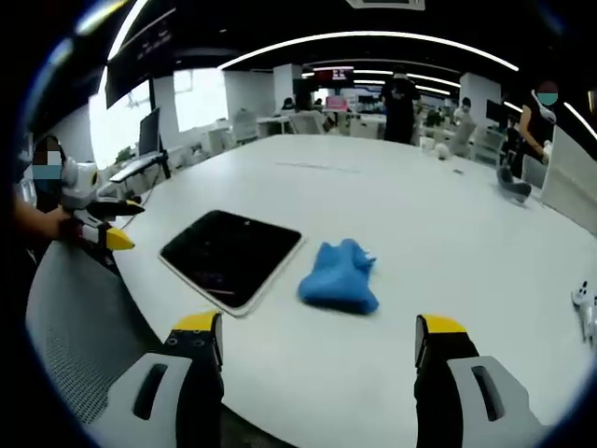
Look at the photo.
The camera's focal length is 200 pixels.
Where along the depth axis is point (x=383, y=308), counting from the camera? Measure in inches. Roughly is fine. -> 8
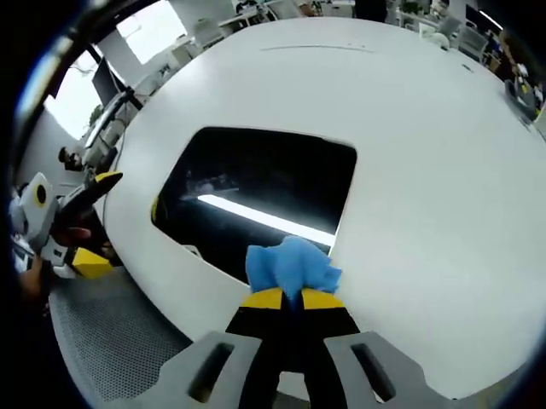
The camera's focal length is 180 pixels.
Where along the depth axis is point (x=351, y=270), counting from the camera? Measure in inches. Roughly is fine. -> 5
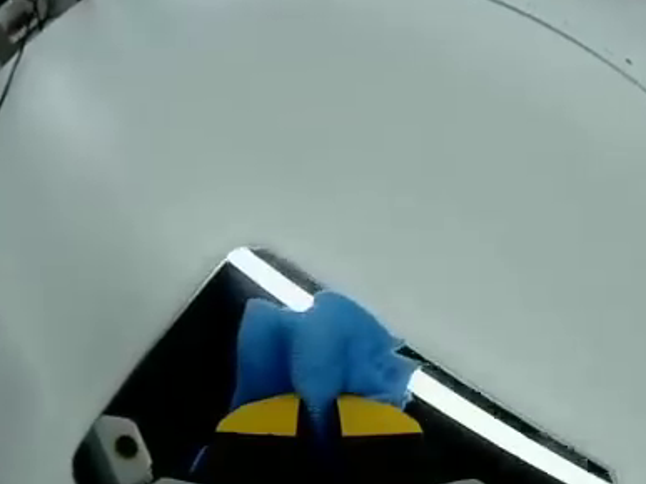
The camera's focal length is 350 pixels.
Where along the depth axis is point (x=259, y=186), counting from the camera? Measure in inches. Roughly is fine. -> 7
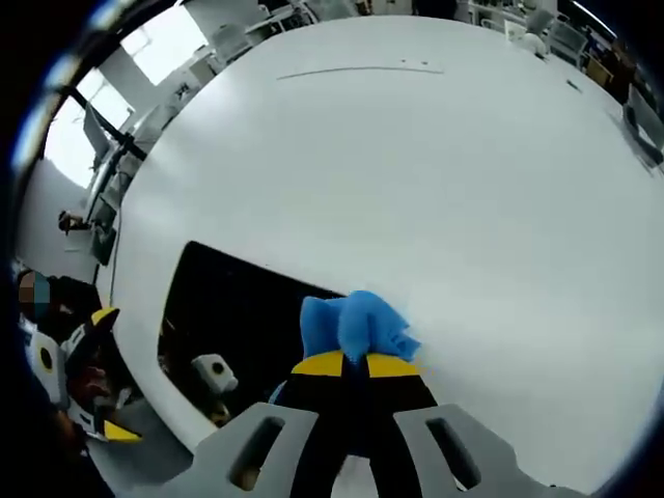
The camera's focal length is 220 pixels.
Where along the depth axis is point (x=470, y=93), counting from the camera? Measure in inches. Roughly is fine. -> 8
